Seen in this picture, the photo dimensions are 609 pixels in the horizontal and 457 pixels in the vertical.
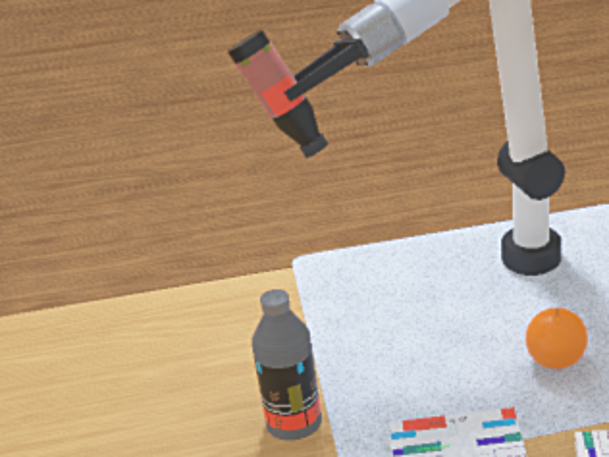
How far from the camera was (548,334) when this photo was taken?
1317 mm

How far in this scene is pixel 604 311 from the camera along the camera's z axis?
143.6cm

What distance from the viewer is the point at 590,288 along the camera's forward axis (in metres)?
1.48

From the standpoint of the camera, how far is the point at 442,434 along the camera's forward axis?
126.5 cm

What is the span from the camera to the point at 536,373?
135.1cm

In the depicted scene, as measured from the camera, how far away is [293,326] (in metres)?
1.25

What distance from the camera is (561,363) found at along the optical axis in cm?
132.3

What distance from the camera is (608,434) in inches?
48.28

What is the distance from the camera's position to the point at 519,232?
1.51 metres
